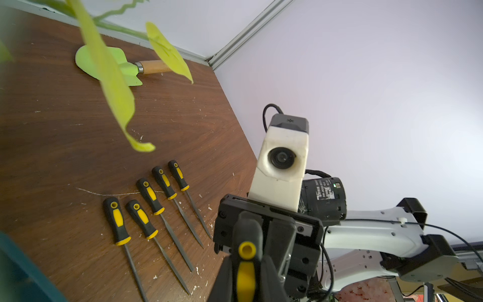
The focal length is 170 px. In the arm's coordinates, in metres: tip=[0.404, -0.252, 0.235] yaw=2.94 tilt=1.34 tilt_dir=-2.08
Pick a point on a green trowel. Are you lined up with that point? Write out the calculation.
Green trowel: at (146, 67)
Where the gripper would land if it went straight down: (92, 292)
Error right in the picture: about -0.091 m (as if seen from straight overhead; perspective puts the point's pixel right of the landing spot)
Error up in the picture: about 0.350 m
Picture right, in the arm's axes = (cos(yaw), sin(yaw)) = (cos(2.94), sin(2.94)) = (-0.980, 0.200)
Picture up, in the arm's axes = (-sin(yaw), cos(yaw)) = (-0.200, -0.980)
Move = error right * picture right + error up * picture up = -0.091 * (-0.980, 0.200) + 0.350 * (-0.200, -0.980) = (0.019, -0.361) m
Target = tip + move = (0.404, -0.252) + (0.019, -0.361) = (0.423, -0.613) m
Distance to move = sqrt(0.019^2 + (-0.361)^2) = 0.361 m
Lined up (within 0.02 m)? 0.361 >= 0.02, so no
